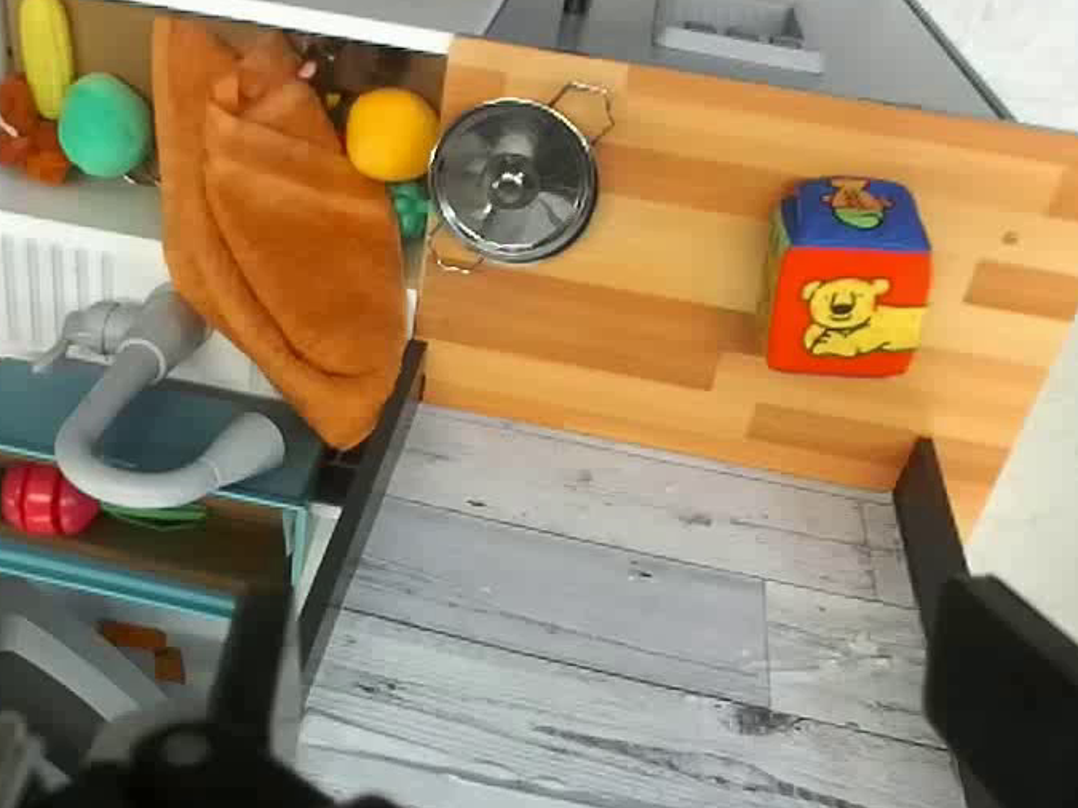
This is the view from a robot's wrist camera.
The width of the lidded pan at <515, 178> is 0.10 metres.
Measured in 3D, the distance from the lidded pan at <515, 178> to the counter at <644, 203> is 0.09 metres.
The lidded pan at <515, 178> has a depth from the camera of 0.70 metres.
